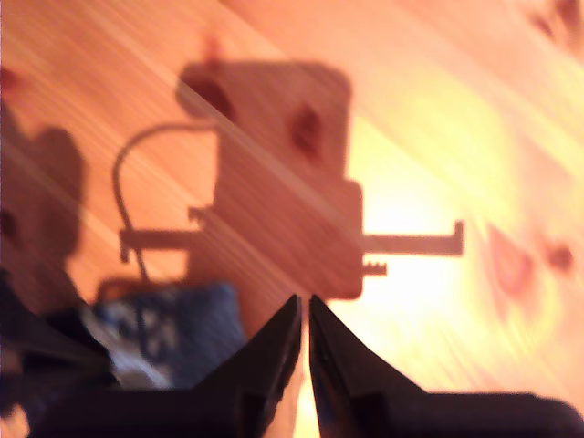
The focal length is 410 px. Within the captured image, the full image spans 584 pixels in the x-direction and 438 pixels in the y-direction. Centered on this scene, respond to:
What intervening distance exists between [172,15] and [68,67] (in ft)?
0.221

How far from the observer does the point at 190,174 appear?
9.30 inches

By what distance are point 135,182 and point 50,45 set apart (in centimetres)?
9.3

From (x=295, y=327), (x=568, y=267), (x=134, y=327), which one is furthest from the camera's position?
(x=134, y=327)

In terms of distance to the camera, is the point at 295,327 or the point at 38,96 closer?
the point at 295,327

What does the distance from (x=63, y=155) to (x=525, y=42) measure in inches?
10.29

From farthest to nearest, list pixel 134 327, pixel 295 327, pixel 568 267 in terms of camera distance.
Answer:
pixel 134 327 > pixel 568 267 > pixel 295 327

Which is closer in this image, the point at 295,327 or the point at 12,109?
the point at 295,327

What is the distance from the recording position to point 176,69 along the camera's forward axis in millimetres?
234

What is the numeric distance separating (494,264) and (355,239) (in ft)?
0.245

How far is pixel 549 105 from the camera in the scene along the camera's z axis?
218mm

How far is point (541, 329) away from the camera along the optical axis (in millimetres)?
223

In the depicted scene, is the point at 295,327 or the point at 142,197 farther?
the point at 142,197

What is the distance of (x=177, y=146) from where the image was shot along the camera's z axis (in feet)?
0.775

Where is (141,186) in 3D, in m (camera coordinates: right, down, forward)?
(-0.089, -0.019, 0.239)

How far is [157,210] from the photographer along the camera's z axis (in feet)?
0.782

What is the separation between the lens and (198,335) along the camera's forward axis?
0.239 m

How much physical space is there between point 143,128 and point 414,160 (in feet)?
0.501

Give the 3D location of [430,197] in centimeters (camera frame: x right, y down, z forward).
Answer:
(7.2, -1.2, 22.5)

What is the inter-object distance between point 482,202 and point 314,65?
0.117 m

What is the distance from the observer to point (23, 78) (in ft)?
0.795

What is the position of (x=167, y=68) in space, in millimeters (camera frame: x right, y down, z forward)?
(-73, -85, 235)

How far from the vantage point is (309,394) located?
0.768 ft
